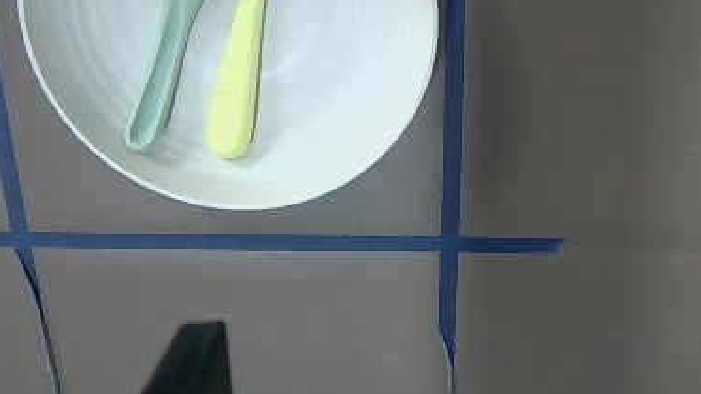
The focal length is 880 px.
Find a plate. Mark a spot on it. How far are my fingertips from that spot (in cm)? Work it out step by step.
Where the fingertips would meet: pixel (491, 339), depth ≈ 15.9 cm
Plate: pixel (351, 10), depth ≈ 43.4 cm
Ahead = object depth − fingertip depth = 43.4 − 15.9 = 27.5 cm
Right of the fingertips ≈ -4.9 cm
Down from the fingertips ≈ -9.5 cm
Total distance = √(ahead² + right² + down²) = √(27.5² + (-4.9)² + (-9.5)²) = 29.5 cm
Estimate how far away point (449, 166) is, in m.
0.47
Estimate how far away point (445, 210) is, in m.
0.48
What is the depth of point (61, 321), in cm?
50.9
